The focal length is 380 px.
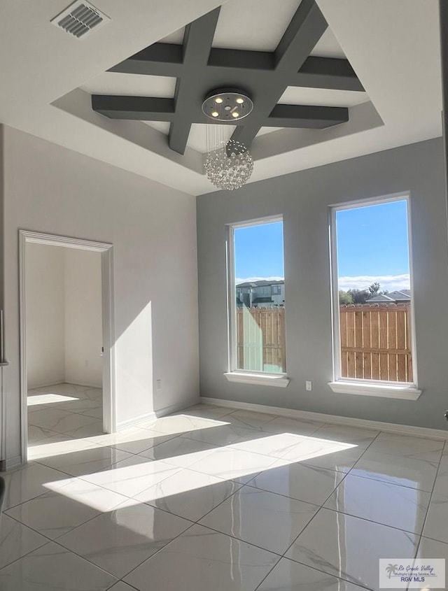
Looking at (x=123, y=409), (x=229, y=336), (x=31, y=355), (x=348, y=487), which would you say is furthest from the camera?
(x=31, y=355)

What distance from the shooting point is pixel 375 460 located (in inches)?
128

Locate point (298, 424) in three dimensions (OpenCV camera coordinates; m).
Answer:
(0.86, 1.49, 4.30)

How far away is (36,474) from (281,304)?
3173mm

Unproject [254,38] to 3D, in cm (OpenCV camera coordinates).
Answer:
(22, -182, 266)

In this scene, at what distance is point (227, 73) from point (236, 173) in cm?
76

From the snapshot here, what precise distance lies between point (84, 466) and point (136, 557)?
4.58 feet

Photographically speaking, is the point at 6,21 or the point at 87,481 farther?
the point at 87,481

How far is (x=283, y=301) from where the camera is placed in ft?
15.8

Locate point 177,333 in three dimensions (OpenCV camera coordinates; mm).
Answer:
(-631, 512, 5082)

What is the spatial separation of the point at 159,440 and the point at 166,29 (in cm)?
351

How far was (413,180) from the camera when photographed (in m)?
3.88

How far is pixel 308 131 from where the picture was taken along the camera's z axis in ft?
12.8

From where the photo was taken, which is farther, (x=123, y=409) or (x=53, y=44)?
(x=123, y=409)

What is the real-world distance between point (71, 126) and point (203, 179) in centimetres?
179

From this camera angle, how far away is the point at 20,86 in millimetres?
2707

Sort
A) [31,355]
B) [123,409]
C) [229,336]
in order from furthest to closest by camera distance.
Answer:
[31,355] > [229,336] > [123,409]

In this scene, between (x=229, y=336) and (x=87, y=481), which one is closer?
(x=87, y=481)

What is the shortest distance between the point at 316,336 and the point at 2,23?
12.7 feet

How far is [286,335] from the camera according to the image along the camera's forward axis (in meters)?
4.68

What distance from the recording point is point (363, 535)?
221cm

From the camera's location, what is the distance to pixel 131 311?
4441 mm

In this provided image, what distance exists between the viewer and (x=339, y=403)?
4301 mm
